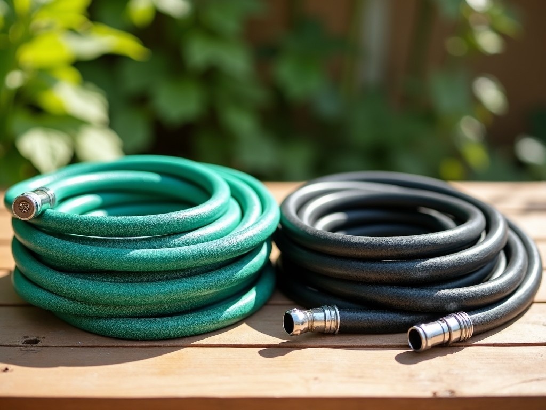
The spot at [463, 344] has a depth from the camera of 77.6 cm.
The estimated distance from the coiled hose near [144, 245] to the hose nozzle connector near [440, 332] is 28.2 cm.
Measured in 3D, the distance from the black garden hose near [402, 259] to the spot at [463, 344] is 9.7 cm.
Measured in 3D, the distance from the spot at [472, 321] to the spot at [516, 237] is 18.1 cm.
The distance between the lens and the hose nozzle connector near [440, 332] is 75.1 cm.
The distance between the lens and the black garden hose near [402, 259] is 79.0 cm.
